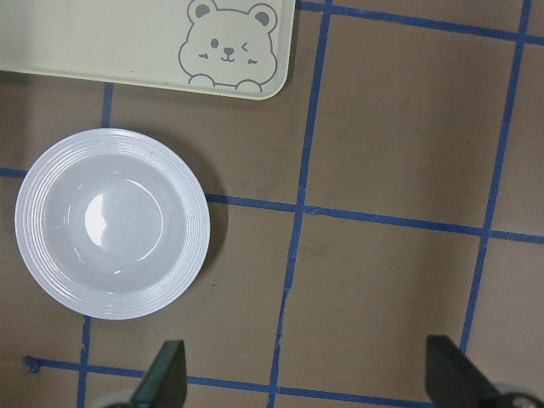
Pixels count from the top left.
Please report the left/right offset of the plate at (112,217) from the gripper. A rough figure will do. Around 21 cm to the left.
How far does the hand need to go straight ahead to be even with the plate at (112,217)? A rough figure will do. Still 32 cm.
